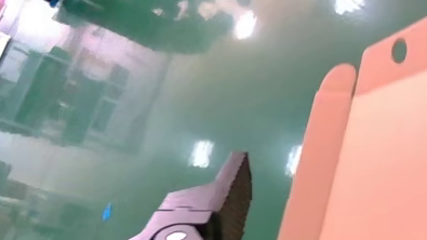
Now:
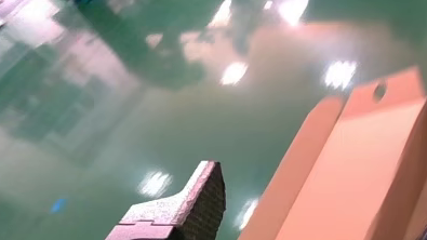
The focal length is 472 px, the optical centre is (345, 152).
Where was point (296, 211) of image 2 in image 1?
[330, 232]
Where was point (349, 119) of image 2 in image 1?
[369, 93]
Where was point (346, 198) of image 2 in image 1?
[388, 211]
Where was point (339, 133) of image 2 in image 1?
[361, 115]
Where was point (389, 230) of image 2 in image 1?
out of view
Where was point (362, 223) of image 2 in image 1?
out of view
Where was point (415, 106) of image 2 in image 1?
out of view
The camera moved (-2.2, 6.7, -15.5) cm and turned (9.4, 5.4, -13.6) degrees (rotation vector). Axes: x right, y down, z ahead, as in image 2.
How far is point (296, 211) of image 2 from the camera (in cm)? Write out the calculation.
In image 1: (330, 232)
Lens distortion: small
Without the rotation = (330, 232) rotated by (-9.4, -5.4, 13.6) degrees = (255, 304)
Shift in y = 304 - 211 = 93 px
Pixels from centre = 304 - 152 = 152 px
Depth = (focal length * move down - pixels from centre * move ahead) / shift = (472 * 6.7 - 152 * (-15.5)) / 93 = (3162.4 - (-2356)) / 93 = 5518.4 / 93 = 59.3 cm
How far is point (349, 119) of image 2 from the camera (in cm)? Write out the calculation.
In image 1: (369, 93)
Lens distortion: small
Without the rotation = (369, 93) rotated by (-9.4, -5.4, 13.6) degrees = (329, 172)
Shift in y = 172 - 119 = 53 px
Pixels from centre = 172 - 152 = 20 px
Depth = (focal length * move down - pixels from centre * move ahead) / shift = (472 * 6.7 - 20 * (-15.5)) / 53 = (3162.4 - (-310)) / 53 = 3472.4 / 53 = 65.5 cm
